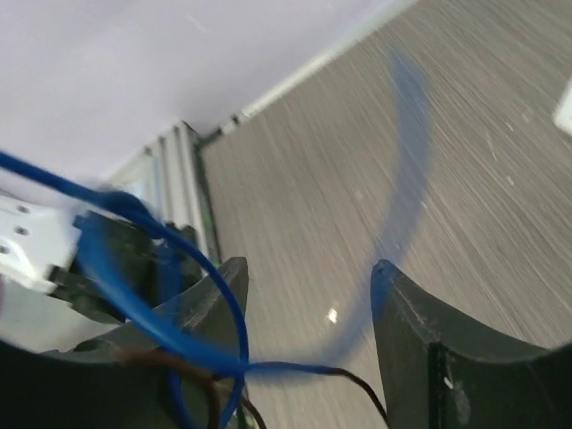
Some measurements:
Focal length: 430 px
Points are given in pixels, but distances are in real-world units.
As the crow flies, the point at (59, 265) to the point at (169, 100) is 36.3 cm.
Of the point at (248, 386) and the point at (169, 100), the camera is farther from the point at (169, 100).
In this photo, of the point at (181, 222) and the point at (59, 195), the more distant one is the point at (59, 195).
The estimated distance from the point at (380, 395) to the point at (248, 386) is 12.6 cm.
The segment joining the point at (497, 119) and the point at (59, 195) has a length of 65.1 cm.
In camera coordinates, the point at (59, 265) has a depth of 35.0 cm.
The scene depth at the point at (380, 395) is 31.8 cm.
